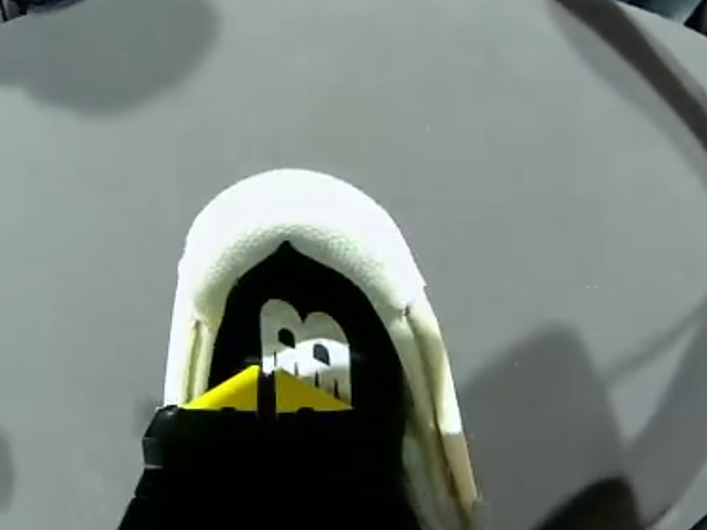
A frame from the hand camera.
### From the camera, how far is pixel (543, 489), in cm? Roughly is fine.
17cm

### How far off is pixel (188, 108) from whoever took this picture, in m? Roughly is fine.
0.20m

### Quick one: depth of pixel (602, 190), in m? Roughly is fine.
0.22m

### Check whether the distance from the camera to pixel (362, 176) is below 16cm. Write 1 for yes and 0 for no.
0

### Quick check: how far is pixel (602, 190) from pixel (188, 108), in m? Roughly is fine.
0.26m

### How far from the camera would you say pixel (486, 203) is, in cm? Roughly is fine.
21cm

